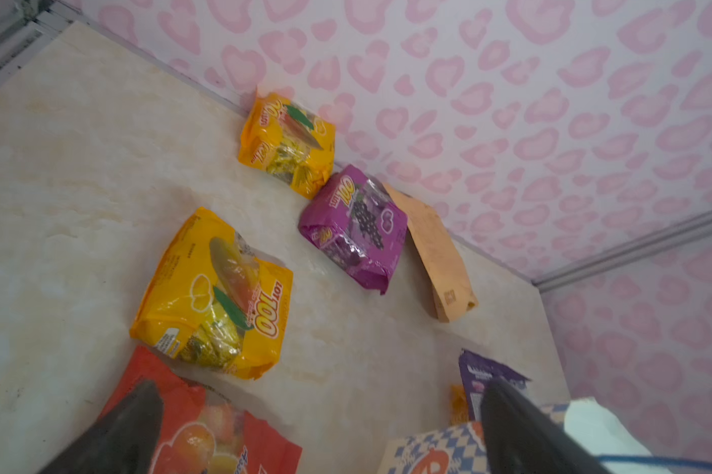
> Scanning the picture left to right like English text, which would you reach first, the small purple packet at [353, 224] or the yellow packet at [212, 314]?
the yellow packet
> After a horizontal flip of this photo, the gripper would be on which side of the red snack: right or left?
left
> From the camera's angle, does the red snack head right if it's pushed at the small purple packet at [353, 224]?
yes
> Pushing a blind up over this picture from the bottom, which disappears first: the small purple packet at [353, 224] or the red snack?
the red snack
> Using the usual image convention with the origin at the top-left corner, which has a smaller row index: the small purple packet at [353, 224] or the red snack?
the small purple packet
